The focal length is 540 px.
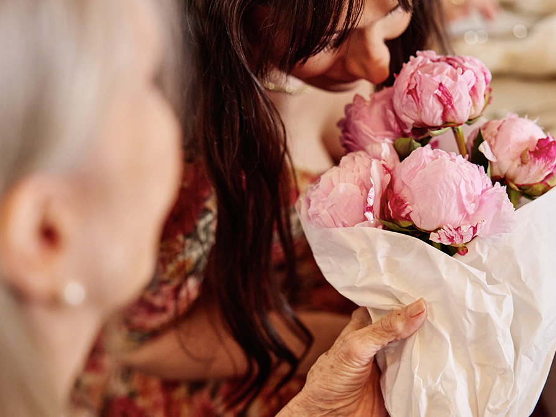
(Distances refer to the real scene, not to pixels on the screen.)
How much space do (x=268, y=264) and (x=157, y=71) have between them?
39 centimetres

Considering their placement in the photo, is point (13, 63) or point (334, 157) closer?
point (13, 63)

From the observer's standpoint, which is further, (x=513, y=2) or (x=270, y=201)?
(x=513, y=2)

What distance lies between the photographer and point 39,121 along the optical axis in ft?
1.13

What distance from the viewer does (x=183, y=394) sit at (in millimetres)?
863

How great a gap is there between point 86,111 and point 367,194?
255 millimetres

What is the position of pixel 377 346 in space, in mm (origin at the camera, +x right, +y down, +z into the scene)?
(97, 134, 520)

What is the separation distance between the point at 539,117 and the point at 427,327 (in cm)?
67

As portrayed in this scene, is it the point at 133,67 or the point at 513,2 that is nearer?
the point at 133,67

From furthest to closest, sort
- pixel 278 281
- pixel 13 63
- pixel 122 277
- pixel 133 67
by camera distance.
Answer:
1. pixel 278 281
2. pixel 122 277
3. pixel 133 67
4. pixel 13 63

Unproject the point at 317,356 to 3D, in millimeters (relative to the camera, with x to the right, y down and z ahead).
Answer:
(62, 227, 824)

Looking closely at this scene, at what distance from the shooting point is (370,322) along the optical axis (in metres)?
0.58

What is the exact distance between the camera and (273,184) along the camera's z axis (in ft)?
2.38

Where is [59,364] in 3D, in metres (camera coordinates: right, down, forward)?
(-0.18, 0.13, 0.44)

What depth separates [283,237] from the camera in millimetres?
824

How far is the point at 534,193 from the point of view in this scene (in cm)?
52

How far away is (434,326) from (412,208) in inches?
4.6

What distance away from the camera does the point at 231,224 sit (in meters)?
0.76

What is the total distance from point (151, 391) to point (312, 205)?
1.69 ft

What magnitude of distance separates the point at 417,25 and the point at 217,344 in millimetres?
583

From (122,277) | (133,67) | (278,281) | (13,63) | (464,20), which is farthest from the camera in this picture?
(464,20)

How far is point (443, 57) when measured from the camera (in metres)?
0.56

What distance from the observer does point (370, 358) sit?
1.75 ft
